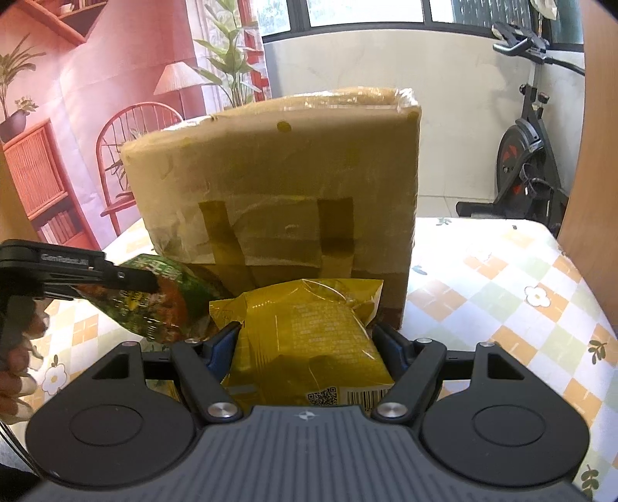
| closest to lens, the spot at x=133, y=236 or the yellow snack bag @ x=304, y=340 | the yellow snack bag @ x=304, y=340 |
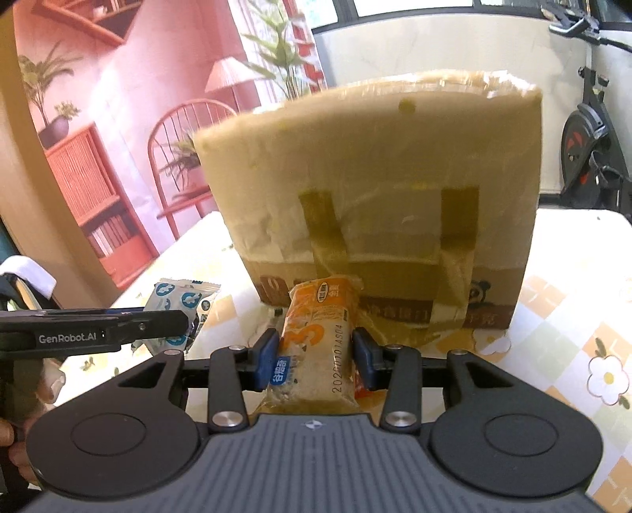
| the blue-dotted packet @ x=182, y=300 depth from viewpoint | 8 inches |
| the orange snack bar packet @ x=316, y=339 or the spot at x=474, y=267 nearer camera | the orange snack bar packet @ x=316, y=339 |
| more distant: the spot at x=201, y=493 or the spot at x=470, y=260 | the spot at x=470, y=260 |
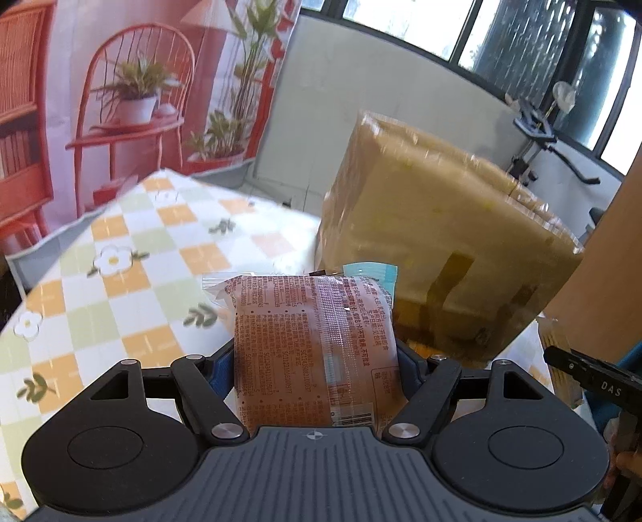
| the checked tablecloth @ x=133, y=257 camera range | 13 inches |
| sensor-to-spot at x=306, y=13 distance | 46 inches |
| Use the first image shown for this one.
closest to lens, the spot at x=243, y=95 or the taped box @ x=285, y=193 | the taped box @ x=285, y=193 |
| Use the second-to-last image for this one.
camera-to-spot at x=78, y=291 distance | 38 inches |
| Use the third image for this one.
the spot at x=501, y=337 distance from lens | 14 inches |
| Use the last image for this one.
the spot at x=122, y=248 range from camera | 13 inches |
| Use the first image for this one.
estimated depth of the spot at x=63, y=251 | 6 inches |
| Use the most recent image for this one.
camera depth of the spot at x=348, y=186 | 12 inches |
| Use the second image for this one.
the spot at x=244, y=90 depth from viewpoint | 40 inches |
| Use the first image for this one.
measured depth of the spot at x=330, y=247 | 10 inches |
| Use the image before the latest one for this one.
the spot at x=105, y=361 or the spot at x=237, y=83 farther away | the spot at x=237, y=83 |
